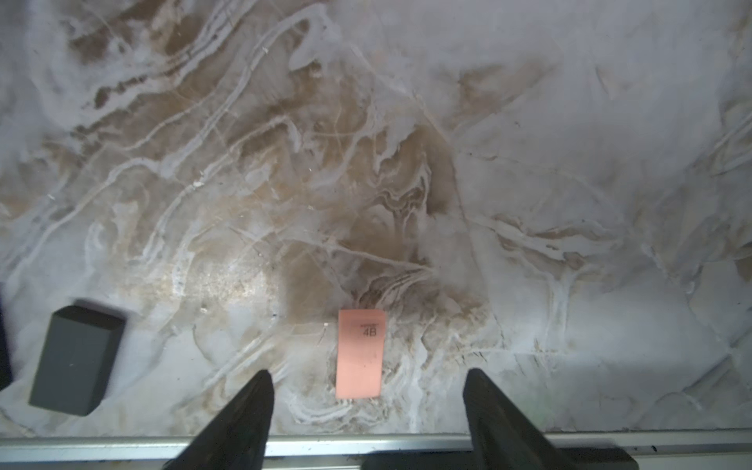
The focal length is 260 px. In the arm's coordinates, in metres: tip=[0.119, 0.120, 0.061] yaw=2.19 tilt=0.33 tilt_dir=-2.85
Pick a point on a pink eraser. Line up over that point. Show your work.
Pink eraser: at (360, 351)
Spot straight below the gripper: (362, 323)
Error right in the image ≈ -0.001 m
Error up in the image ≈ -0.015 m
Image right, in the arm's axes = (cos(yaw), sin(yaw)) = (cos(2.19), sin(2.19)) = (-0.580, 0.814)
Image up, in the arm's axes = (-sin(yaw), cos(yaw)) = (-0.814, -0.580)
Move = error right × image right + error up × image up = -0.001 × (-0.580, 0.814) + (-0.015) × (-0.814, -0.580) = (0.013, 0.008) m
New position = tip + move = (0.119, 0.120) + (0.013, 0.008) = (0.132, 0.128) m
Length of the move = √(0.013² + 0.008²) = 0.015 m
Lined up before the move (within 0.02 m)? 0.015 < 0.02, so yes
